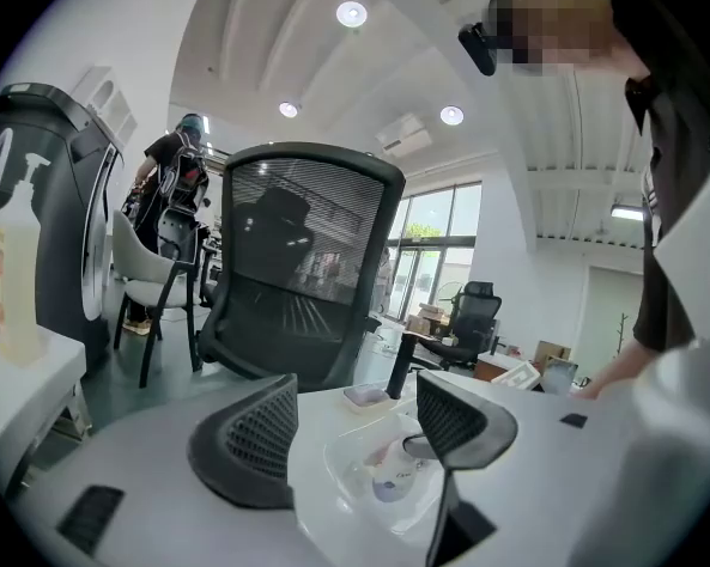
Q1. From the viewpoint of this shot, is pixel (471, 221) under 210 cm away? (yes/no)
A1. no

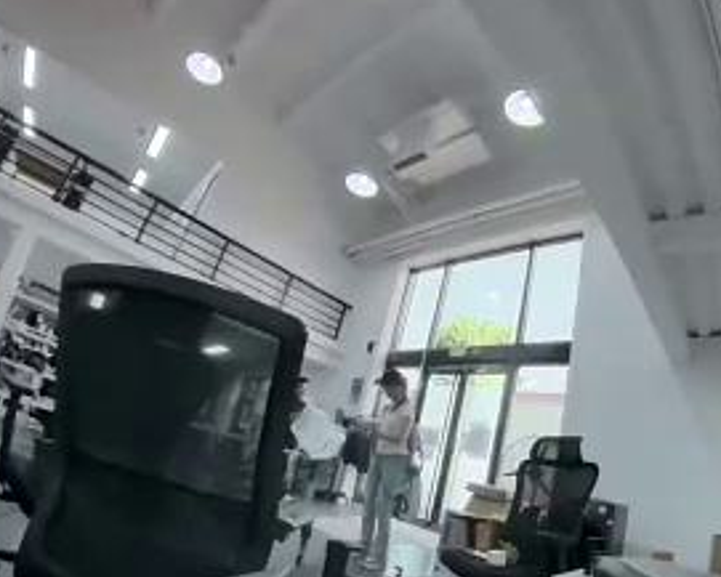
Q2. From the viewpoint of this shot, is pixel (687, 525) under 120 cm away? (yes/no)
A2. no

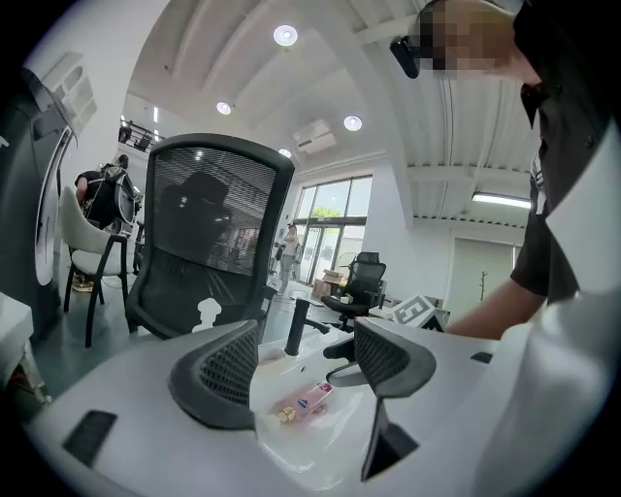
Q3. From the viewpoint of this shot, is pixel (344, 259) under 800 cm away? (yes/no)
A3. yes

